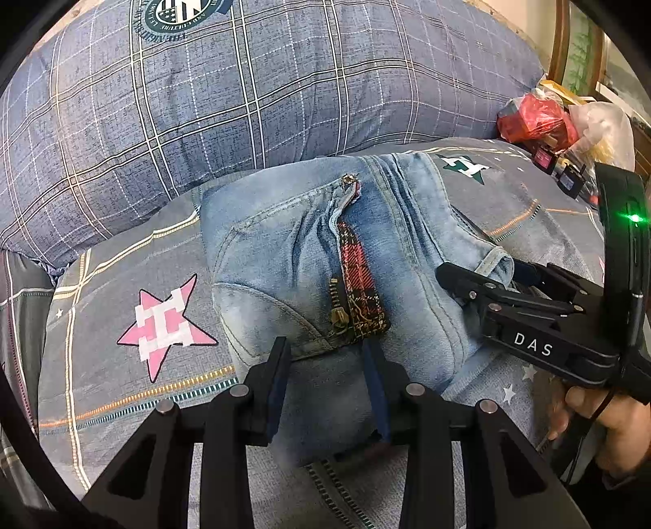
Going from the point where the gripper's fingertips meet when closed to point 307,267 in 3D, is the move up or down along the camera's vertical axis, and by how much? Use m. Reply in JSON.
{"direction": "up", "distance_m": 0.041}

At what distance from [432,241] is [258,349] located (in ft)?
0.44

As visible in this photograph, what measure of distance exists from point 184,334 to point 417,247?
18.6 centimetres

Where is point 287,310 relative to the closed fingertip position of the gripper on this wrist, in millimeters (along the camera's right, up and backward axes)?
(-20, 17, -7)

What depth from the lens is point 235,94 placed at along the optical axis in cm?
26.1

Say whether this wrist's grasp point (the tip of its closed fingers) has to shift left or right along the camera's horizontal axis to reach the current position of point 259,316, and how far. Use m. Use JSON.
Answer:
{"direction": "left", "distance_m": 0.037}

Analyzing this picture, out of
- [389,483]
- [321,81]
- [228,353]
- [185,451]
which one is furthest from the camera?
[321,81]

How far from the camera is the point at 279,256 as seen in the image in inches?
5.97

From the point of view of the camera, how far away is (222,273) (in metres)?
0.15

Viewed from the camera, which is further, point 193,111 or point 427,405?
point 193,111

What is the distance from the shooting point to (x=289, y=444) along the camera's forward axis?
108mm

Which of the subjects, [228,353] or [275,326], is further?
[228,353]

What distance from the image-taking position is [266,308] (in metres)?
0.14

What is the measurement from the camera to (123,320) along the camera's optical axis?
182 millimetres

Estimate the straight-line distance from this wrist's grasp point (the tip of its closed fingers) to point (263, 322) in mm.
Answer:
37

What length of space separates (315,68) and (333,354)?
39.0cm

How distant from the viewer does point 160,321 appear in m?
0.18

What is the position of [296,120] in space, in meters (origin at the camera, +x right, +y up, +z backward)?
(-0.043, 0.239, -0.321)

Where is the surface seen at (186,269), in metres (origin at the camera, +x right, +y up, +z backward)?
(-0.133, 0.009, -0.213)

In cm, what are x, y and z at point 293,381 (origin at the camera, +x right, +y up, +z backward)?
(-1.7, -5.4, -12.3)

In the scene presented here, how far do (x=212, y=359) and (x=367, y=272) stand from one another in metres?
0.12

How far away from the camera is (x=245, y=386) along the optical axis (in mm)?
77

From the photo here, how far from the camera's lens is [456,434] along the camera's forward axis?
61mm

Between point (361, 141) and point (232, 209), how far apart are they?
321 millimetres

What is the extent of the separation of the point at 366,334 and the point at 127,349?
0.20 meters

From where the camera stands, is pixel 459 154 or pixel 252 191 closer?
pixel 252 191

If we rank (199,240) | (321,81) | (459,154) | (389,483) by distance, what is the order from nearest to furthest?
(389,483) → (199,240) → (321,81) → (459,154)
